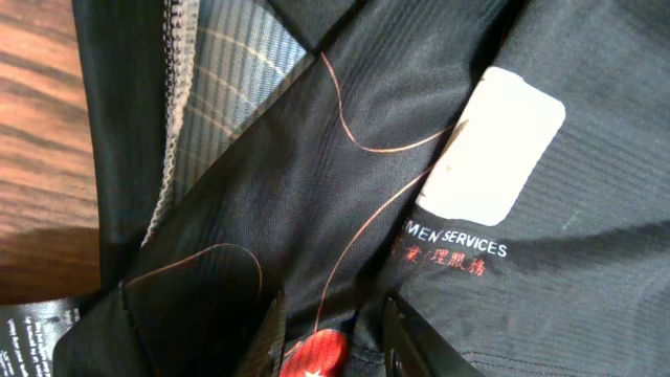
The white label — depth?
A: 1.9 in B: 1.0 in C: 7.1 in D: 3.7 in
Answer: D
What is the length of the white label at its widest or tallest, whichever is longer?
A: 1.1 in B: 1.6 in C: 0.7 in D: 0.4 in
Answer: B
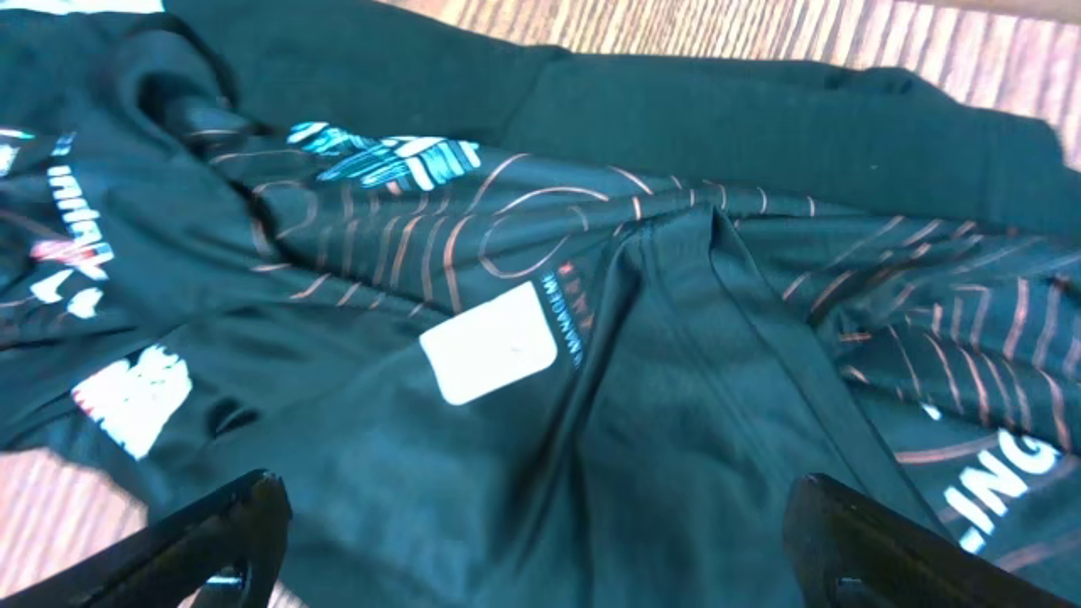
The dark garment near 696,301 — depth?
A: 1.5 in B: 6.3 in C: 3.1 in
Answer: B
